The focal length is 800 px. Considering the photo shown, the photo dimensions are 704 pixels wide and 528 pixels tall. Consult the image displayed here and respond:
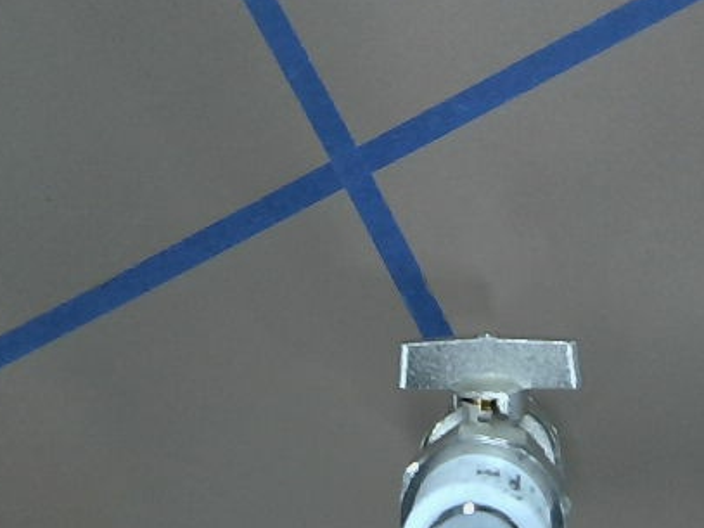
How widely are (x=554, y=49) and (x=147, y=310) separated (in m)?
0.163

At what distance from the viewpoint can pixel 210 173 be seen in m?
0.273

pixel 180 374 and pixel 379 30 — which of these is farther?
pixel 180 374

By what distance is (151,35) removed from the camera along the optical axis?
27.0 centimetres

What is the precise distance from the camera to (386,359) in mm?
271

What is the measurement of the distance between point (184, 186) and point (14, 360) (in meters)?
0.088

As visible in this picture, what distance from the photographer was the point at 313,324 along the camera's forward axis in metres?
0.274

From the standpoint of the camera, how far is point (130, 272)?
0.925 ft

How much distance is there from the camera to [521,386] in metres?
0.221

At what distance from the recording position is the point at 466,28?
0.829ft

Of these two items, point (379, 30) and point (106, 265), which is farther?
point (106, 265)

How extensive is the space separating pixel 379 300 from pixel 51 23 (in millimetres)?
146

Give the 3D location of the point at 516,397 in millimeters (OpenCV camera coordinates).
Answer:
(47, 38, 228)

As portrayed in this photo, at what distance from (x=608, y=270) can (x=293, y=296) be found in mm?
105

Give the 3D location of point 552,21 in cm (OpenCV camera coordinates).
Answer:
(6.4, -7.8, 24.8)

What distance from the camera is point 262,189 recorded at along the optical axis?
27.1cm

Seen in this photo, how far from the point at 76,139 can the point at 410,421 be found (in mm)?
149

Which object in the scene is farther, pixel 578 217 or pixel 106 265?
pixel 106 265

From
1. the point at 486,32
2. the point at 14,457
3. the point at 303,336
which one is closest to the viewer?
the point at 486,32

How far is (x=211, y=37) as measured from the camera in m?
0.267

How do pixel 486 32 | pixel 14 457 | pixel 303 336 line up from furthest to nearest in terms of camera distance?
pixel 14 457, pixel 303 336, pixel 486 32

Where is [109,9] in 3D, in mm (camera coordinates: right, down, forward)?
(-82, -86, 272)

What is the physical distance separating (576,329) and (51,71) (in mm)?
198
